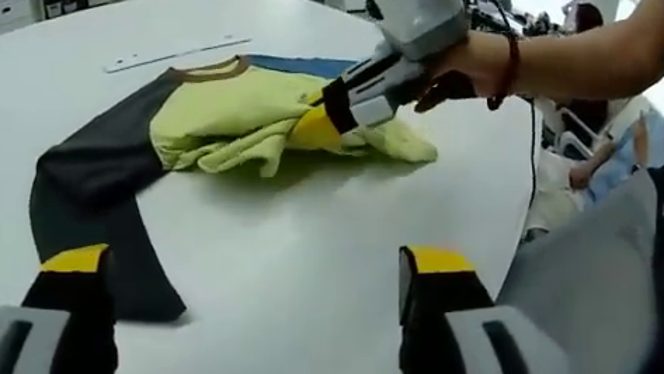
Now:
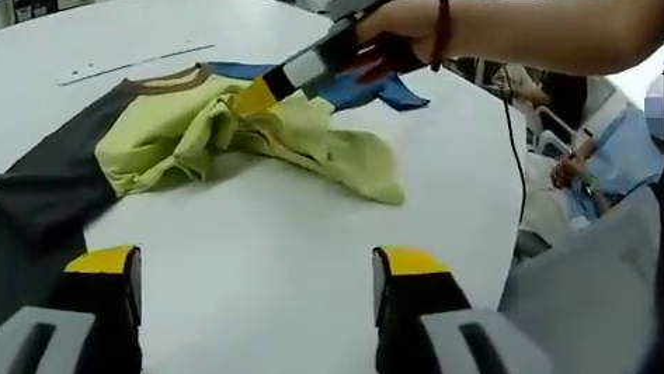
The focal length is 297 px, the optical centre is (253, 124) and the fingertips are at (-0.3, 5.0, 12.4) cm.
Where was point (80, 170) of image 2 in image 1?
[131, 144]
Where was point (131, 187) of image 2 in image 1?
[176, 162]
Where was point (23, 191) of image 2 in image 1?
[74, 162]
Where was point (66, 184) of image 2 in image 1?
[115, 156]
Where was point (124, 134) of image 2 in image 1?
[172, 115]
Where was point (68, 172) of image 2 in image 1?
[119, 144]
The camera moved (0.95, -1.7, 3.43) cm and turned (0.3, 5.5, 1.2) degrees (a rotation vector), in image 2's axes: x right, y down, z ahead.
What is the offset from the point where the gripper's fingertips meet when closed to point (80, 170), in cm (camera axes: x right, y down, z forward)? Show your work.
In image 1: (131, 144)
Lens distortion: too large to triangulate
Depth ≈ 23.7 cm
Right of the camera ≈ -15.9 cm
Down from the camera ≈ 4.2 cm
Offset = (right, down, depth) - fingertips = (-15.9, 4.2, 23.7) - (-0.3, 5.0, 12.4) = (-15.6, -0.8, 11.3) cm
Between the fingers? no
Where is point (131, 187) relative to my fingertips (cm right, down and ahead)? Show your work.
In image 1: (176, 162)
Lens distortion: too large to triangulate
Depth ≈ 24.0 cm
Right of the camera ≈ -10.7 cm
Down from the camera ≈ 5.5 cm
Offset = (right, down, depth) - fingertips = (-10.7, 5.5, 24.0) - (-0.3, 5.0, 12.4) = (-10.4, 0.5, 11.6) cm
Between the fingers? no
